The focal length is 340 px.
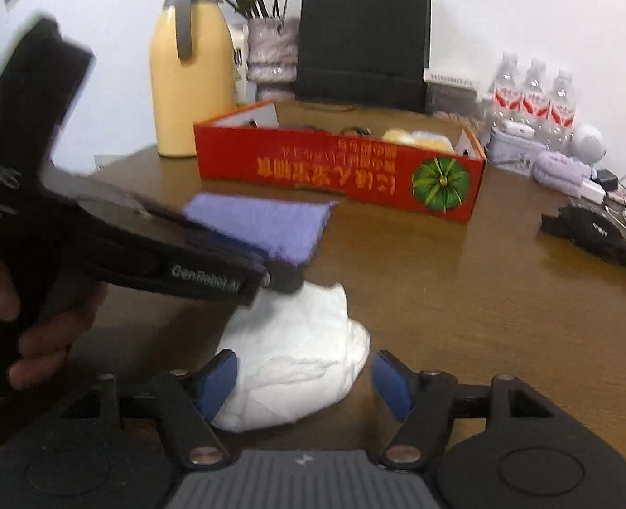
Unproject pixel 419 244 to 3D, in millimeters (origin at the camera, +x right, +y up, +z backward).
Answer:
(93, 10, -288)

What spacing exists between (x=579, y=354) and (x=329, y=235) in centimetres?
22.7

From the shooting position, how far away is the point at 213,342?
0.189m

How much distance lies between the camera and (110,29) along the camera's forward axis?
830 millimetres

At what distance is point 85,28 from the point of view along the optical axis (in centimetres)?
85.7

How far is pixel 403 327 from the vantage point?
204 millimetres

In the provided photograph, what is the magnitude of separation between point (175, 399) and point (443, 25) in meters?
0.757

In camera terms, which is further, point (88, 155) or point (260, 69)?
point (88, 155)

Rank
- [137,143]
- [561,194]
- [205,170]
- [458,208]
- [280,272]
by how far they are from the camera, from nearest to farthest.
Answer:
1. [280,272]
2. [458,208]
3. [205,170]
4. [561,194]
5. [137,143]

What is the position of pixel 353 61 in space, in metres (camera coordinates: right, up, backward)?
(0.077, 0.368, -0.567)

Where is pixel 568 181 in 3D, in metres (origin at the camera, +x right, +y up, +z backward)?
(0.432, 0.131, -0.445)

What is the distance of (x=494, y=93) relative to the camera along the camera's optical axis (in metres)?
0.535

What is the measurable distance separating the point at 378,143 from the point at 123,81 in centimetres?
106.3

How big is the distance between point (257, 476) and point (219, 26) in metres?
0.553

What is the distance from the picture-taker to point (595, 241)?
0.925 feet

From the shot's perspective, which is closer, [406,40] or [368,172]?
[368,172]

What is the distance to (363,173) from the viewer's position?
1.100 ft

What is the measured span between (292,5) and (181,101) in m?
0.363

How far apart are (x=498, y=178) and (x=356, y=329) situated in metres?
0.421

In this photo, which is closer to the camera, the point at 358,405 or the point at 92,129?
the point at 358,405

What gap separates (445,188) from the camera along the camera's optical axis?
313mm

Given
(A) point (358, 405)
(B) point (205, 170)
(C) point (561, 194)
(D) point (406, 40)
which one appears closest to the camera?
(A) point (358, 405)

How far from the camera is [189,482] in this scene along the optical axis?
45mm
